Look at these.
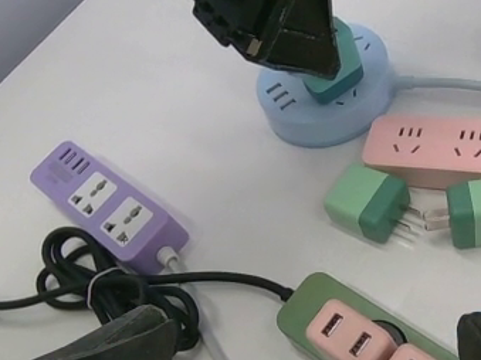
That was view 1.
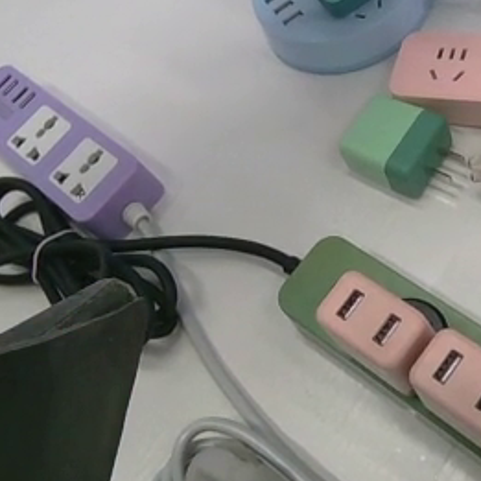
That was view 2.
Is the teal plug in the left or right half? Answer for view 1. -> right
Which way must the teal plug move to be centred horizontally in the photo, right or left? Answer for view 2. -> left
